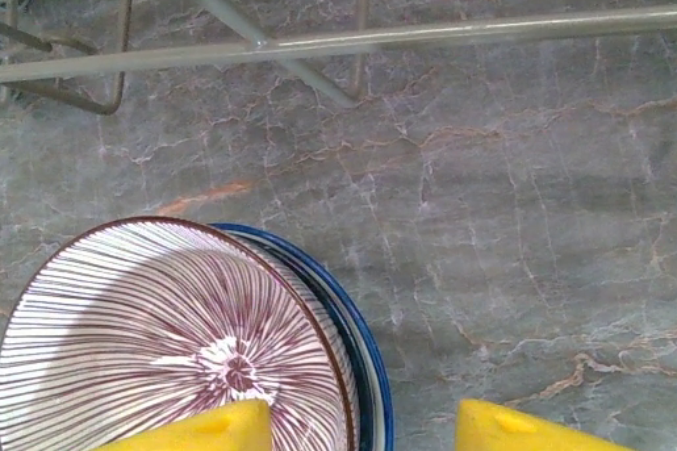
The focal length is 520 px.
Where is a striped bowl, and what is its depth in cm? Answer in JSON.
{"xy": [161, 355], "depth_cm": 18.3}
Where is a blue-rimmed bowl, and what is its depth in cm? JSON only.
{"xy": [377, 374], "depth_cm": 14.7}
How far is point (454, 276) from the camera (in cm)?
19.6
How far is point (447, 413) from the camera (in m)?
0.19
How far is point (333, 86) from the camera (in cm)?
21.9
